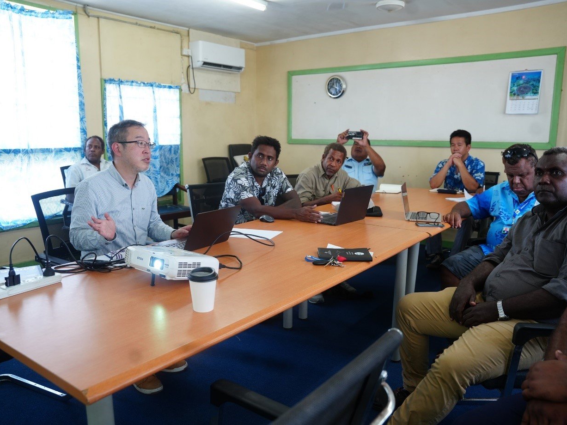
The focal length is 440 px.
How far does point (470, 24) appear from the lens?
16.5 feet

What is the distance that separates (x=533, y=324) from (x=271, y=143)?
205 centimetres

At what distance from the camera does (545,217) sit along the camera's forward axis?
1.90 m

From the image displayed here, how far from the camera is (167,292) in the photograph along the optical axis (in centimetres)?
155

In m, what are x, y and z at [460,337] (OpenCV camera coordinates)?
(0.69, 0.49, 1.73)

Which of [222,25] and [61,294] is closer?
[61,294]

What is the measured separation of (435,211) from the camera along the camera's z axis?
3.32 metres

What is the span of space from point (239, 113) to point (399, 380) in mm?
5170

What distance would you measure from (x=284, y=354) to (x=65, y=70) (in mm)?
3808

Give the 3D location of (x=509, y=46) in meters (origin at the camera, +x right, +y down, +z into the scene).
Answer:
(2.46, -1.80, 4.83)

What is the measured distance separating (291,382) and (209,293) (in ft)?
4.01

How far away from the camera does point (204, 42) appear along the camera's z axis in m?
5.83

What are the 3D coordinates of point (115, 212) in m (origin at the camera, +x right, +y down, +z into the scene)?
(-0.88, 0.00, 2.30)

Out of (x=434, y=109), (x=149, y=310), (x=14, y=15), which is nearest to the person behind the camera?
(x=149, y=310)

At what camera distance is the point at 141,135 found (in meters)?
2.36

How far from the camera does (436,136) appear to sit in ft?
17.6

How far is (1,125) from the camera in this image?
4.18 metres

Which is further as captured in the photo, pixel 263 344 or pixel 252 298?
pixel 263 344

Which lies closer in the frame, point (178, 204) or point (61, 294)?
point (61, 294)

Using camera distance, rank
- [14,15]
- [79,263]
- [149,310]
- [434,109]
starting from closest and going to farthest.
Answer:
[149,310], [79,263], [14,15], [434,109]

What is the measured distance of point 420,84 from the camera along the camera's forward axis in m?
5.40

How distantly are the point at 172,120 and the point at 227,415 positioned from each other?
4461 millimetres

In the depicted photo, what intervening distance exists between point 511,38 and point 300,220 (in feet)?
11.9
